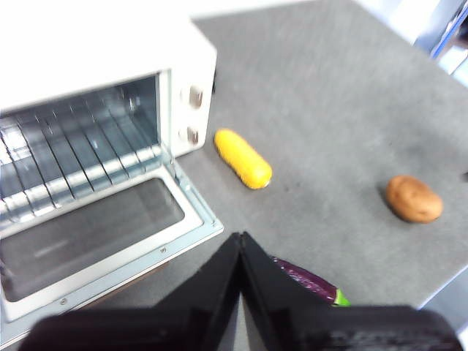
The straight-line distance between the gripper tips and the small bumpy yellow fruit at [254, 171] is 41.6 cm.
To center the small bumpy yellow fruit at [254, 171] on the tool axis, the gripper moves 2.3 cm right and 11.0 cm down.
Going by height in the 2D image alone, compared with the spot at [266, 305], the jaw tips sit higher.
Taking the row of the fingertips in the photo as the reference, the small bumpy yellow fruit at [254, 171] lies above it.
